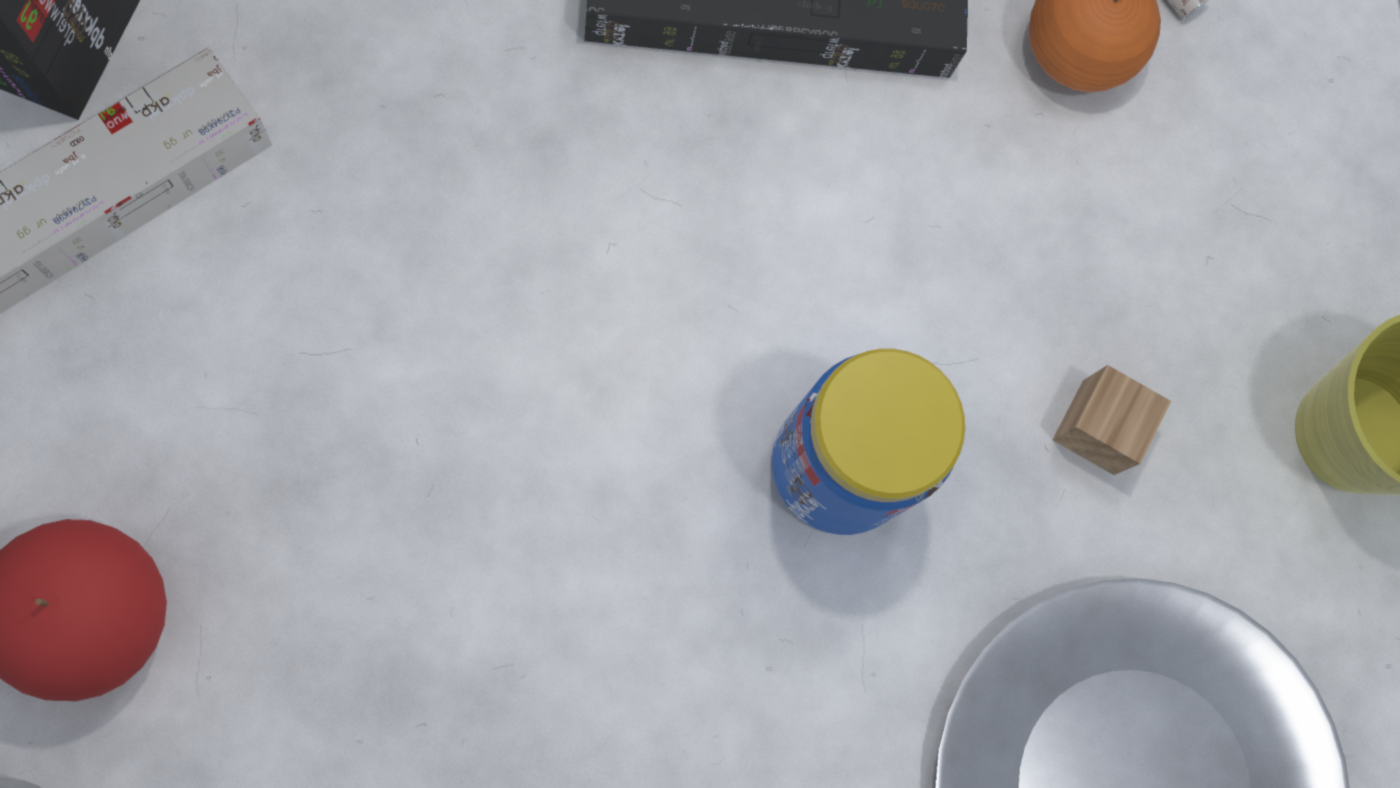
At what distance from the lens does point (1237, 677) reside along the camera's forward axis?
758mm

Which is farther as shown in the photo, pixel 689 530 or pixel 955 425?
pixel 689 530

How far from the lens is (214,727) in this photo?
71.6cm

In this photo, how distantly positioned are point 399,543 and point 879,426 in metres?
0.24

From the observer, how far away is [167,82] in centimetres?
73.9

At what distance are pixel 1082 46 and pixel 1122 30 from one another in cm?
2.0

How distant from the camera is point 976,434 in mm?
782

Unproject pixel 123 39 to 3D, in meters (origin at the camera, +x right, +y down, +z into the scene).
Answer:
(-0.288, -0.177, 0.779)

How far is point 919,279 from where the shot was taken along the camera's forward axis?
796mm

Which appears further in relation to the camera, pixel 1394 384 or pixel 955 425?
pixel 1394 384

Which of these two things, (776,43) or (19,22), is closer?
(19,22)

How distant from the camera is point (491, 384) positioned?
762 millimetres

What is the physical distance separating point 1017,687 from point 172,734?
1.297 feet

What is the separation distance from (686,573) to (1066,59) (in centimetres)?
32.0

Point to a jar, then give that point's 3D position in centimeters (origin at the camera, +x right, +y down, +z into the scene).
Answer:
[868, 441], at (7.1, 2.0, 65.7)

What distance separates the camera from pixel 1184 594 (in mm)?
758

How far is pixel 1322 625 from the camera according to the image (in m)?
0.78

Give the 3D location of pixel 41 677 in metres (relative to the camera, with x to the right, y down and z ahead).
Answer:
(-0.277, 0.119, 0.654)
